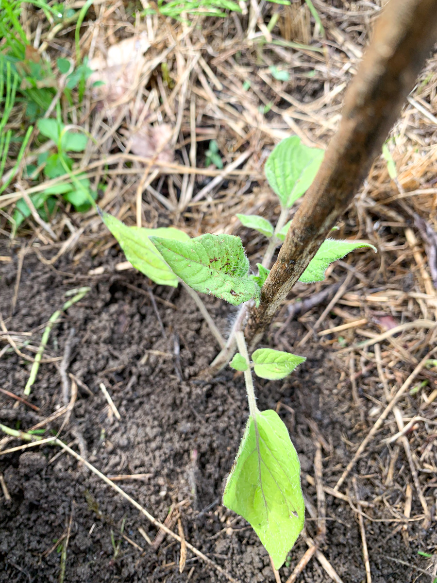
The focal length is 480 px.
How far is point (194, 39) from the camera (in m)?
0.386
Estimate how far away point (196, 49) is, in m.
0.381
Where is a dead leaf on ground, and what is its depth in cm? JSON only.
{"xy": [118, 69], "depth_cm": 37.6}
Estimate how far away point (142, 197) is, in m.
0.339
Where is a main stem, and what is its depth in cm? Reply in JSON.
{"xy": [245, 306], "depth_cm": 23.4}
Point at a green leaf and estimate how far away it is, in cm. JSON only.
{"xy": [267, 485], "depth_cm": 20.9}
